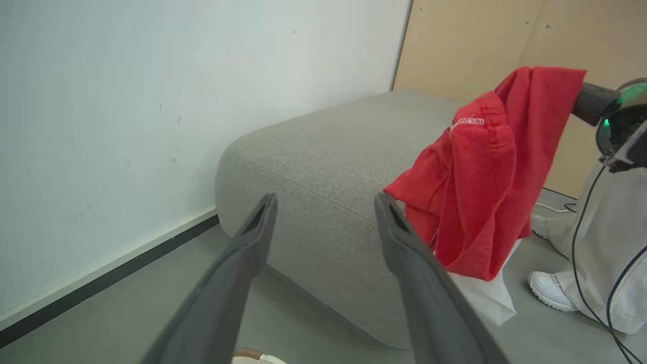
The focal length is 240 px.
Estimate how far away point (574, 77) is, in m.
0.193
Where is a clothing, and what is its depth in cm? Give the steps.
Pixel: (485, 171)
Endpoints: (455, 113), (539, 192)
Size in the image = √((539 − 455)² + (192 − 113)²) = 115 px
Real size ≈ 10.3 cm
Depth = focal length × real size / size in the image = 240 × 10.3 / 115 = 21.5 cm
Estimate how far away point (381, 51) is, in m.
1.199
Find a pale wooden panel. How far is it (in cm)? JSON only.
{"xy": [480, 40], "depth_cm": 99.2}
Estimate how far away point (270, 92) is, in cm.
72.7
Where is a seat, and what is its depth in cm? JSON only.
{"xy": [313, 151], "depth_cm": 49.0}
